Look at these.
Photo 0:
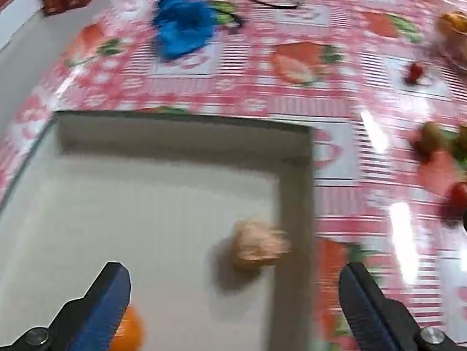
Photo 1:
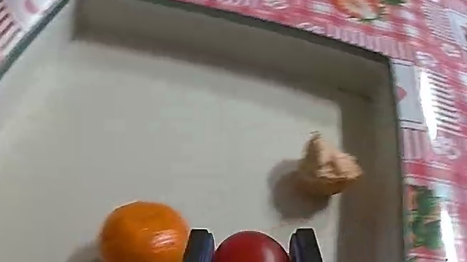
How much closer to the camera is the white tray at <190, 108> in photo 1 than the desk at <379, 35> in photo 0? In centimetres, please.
13 cm
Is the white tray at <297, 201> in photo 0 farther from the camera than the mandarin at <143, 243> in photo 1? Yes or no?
Yes
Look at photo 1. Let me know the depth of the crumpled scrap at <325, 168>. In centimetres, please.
19 cm
